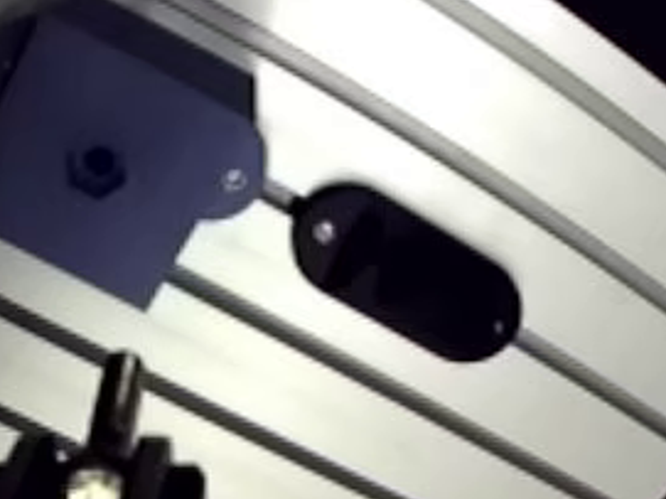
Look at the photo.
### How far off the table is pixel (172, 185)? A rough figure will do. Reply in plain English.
Relative to the table, the height of pixel (172, 185) is 70 mm.

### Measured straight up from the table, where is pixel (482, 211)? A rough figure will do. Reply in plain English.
Measured up from the table, pixel (482, 211) is at 0 mm.

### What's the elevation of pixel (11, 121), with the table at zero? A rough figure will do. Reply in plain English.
Relative to the table, the height of pixel (11, 121) is 70 mm.

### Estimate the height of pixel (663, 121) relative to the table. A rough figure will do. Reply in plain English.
Relative to the table, the height of pixel (663, 121) is 0 mm.

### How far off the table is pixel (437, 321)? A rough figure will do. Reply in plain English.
Measured up from the table, pixel (437, 321) is at 17 mm.

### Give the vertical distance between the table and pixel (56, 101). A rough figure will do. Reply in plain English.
Measured up from the table, pixel (56, 101) is at 70 mm.

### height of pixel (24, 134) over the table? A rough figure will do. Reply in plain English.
Measured up from the table, pixel (24, 134) is at 71 mm.

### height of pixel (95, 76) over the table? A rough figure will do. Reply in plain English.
Pixel (95, 76) is 70 mm above the table.

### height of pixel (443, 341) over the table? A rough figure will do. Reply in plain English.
Pixel (443, 341) is 17 mm above the table.

